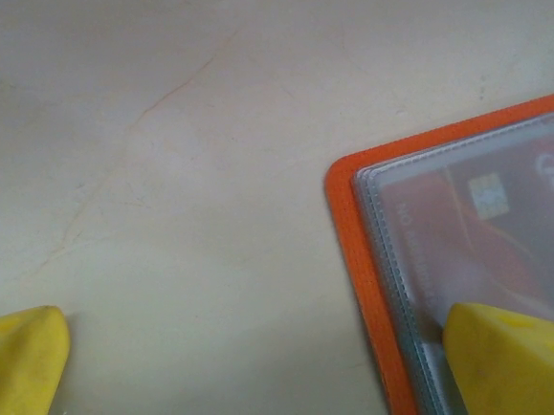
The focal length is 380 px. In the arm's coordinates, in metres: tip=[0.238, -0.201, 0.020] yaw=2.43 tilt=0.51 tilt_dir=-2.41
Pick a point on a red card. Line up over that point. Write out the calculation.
Red card: at (502, 219)
Going straight down, the gripper lands at: (252, 318)
Gap right in the image ≈ 0.069 m
Gap up in the image ≈ 0.025 m
Image right, in the arm's axes = (cos(yaw), sin(yaw)) = (cos(2.43), sin(2.43)) = (-0.757, 0.653)
Image up, in the arm's axes = (-sin(yaw), cos(yaw)) = (-0.653, -0.757)
Move = gap right × image right + gap up × image up = 0.069 × (-0.757, 0.653) + 0.025 × (-0.653, -0.757) = (-0.069, 0.026) m
New position = tip + move = (0.238, -0.201) + (-0.069, 0.026) = (0.169, -0.175) m
Distance to move = √((-0.069)² + 0.026²) = 0.074 m
Already lined up (within 0.02 m)? 0.074 ≥ 0.02, so no
